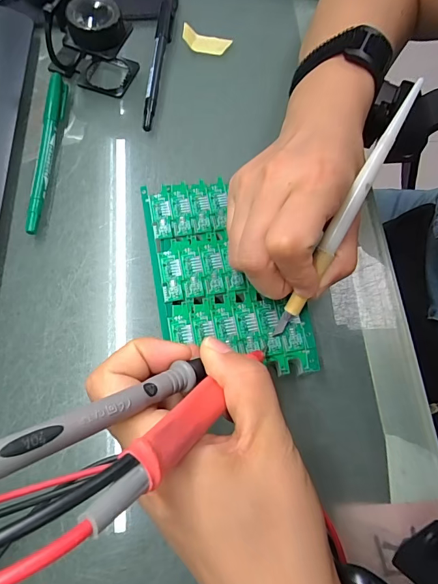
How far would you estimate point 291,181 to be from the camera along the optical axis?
188 millimetres

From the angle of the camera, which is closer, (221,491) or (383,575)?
(221,491)

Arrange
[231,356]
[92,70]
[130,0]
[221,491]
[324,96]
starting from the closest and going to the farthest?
[221,491] < [231,356] < [324,96] < [92,70] < [130,0]

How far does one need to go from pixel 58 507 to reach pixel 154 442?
29mm

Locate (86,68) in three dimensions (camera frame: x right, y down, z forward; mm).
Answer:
(-110, -185, 314)

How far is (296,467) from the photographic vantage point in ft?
0.462

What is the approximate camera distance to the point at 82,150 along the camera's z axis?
0.292m

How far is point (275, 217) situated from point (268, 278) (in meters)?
0.033

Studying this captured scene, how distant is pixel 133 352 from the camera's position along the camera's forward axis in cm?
15.7

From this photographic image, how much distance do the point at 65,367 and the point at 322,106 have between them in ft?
0.746

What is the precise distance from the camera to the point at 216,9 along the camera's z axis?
1.145ft

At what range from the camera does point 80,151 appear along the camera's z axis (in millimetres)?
292

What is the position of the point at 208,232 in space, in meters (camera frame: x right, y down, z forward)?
(-0.007, -0.039, 0.248)

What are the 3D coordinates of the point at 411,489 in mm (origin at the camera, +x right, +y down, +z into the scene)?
(111, 113, 216)

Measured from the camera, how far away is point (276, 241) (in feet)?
0.570

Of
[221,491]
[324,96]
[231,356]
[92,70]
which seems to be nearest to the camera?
[221,491]

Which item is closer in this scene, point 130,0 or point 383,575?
point 383,575

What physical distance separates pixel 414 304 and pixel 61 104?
386 mm

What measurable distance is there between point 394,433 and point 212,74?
0.316 metres

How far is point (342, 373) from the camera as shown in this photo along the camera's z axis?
239 mm

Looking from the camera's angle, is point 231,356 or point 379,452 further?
point 379,452

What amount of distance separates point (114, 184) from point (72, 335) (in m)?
0.116

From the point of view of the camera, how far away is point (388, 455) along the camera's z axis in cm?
22.3
